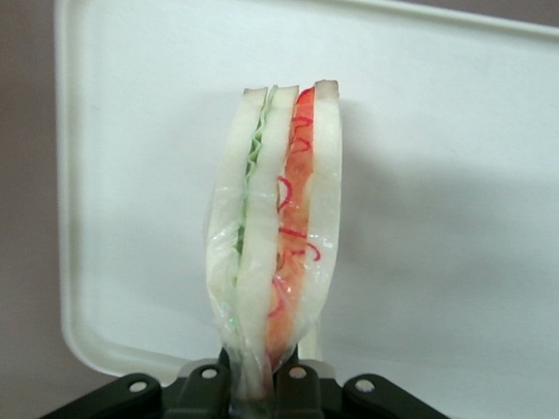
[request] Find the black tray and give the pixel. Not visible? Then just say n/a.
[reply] n/a
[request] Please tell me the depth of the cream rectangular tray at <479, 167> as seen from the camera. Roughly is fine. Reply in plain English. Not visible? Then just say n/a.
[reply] The photo places the cream rectangular tray at <479, 167> at a depth of 223 mm.
